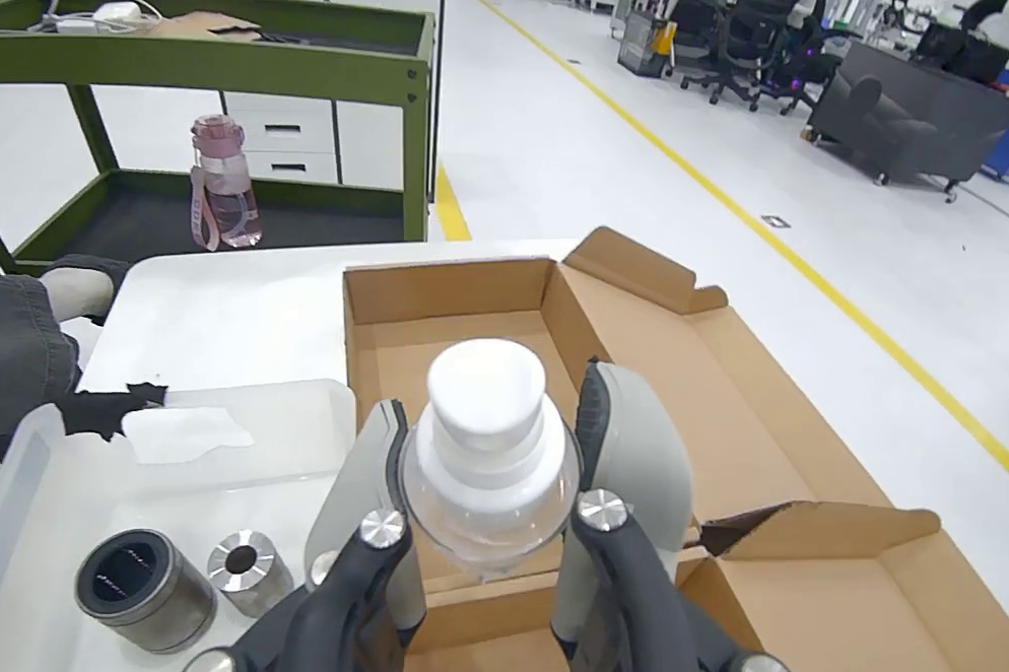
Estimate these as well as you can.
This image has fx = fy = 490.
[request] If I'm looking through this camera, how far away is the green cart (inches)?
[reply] Around 21.2 inches
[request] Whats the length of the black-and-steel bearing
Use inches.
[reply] Around 3.2 inches
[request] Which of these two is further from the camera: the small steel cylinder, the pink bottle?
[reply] The pink bottle
